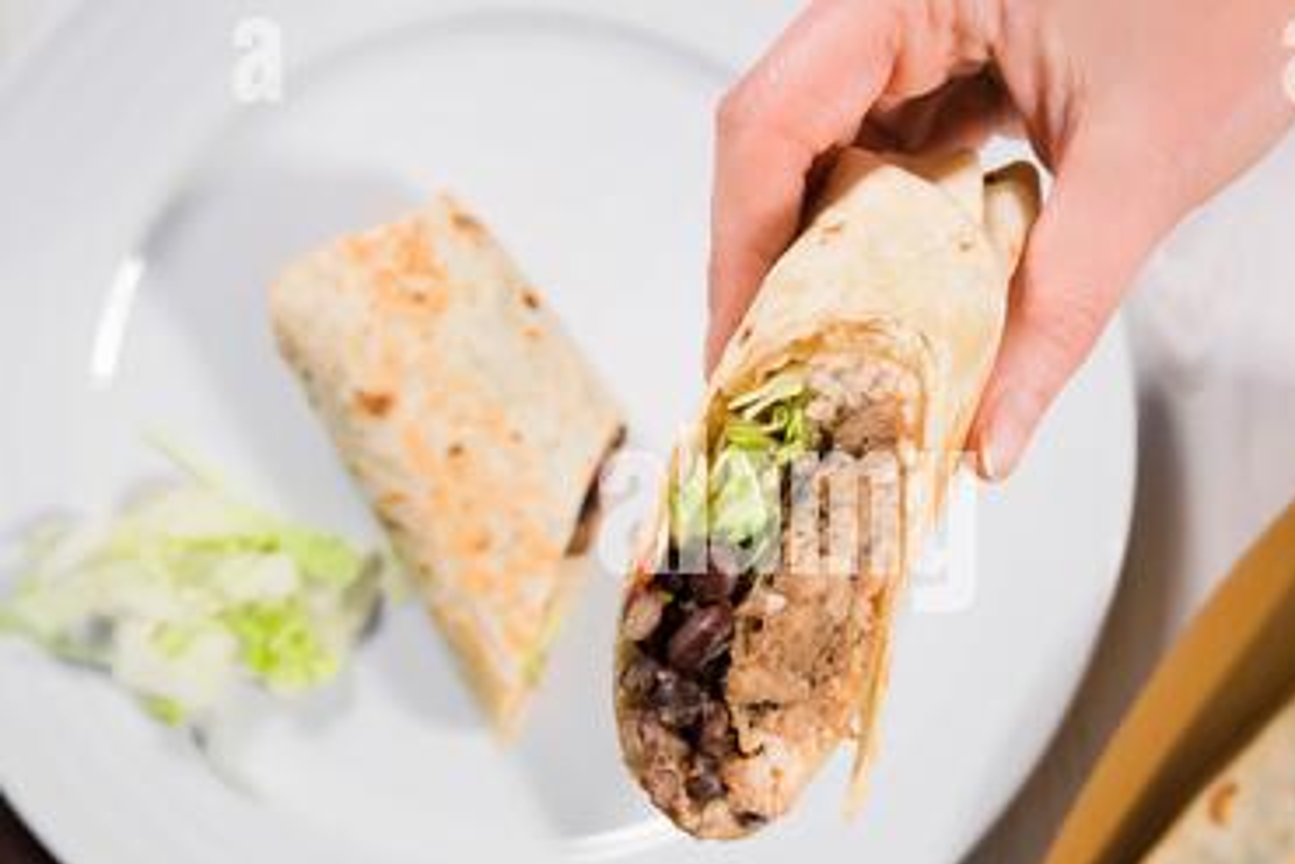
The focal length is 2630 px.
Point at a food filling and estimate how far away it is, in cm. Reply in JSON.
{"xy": [768, 592], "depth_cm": 41.3}
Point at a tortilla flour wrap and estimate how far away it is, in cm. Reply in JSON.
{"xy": [813, 487], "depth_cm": 41.1}
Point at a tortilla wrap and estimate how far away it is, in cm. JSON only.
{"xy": [848, 327], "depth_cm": 41.0}
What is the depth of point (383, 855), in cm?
53.5
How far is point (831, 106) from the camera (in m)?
0.46
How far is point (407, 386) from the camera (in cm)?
52.0
